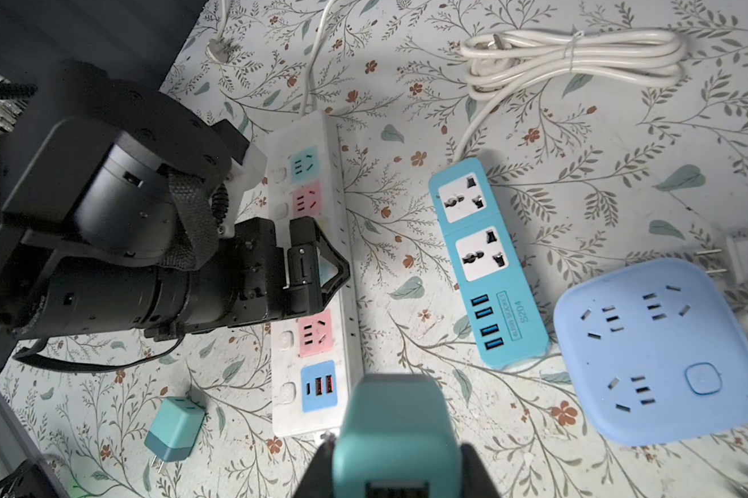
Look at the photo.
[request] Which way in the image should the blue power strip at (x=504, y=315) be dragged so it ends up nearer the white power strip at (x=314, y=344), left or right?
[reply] left
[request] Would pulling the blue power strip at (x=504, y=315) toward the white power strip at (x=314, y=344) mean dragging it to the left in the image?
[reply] yes
